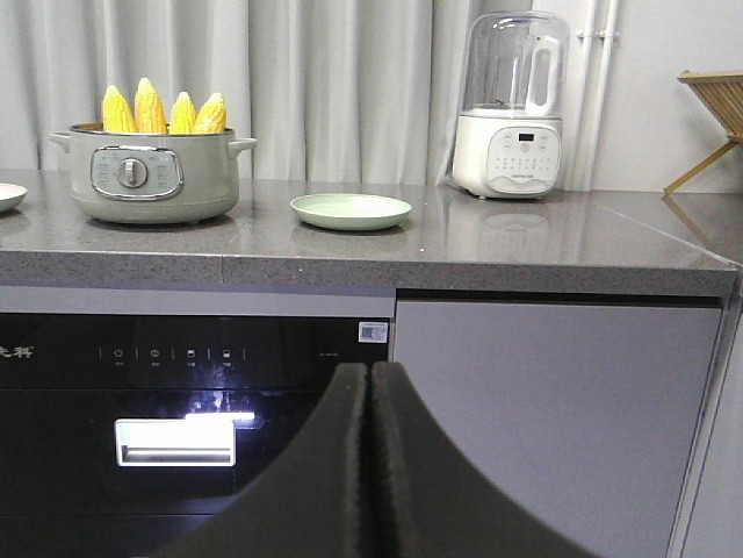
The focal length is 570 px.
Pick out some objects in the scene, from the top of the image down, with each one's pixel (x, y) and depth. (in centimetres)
yellow corn cob: [149, 109]; 95.1 cm
yellow corn cob: [184, 111]; 96.0 cm
yellow corn cob: [117, 115]; 91.7 cm
yellow corn cob: [211, 117]; 91.5 cm
white blender: [507, 141]; 114.3 cm
gray cooking pot: [117, 177]; 78.8 cm
white bowl: [11, 194]; 89.9 cm
green plate: [330, 210]; 98.4 cm
black built-in oven: [121, 435]; 81.4 cm

